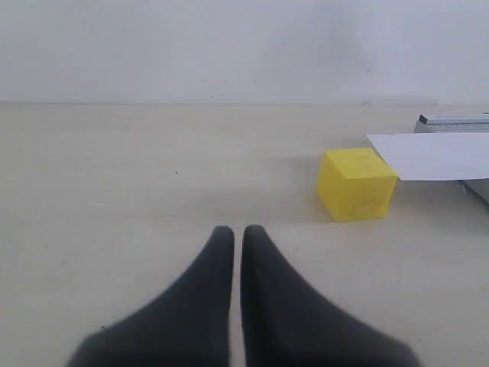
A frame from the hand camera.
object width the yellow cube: 8.9 centimetres
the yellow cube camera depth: 38.9 centimetres
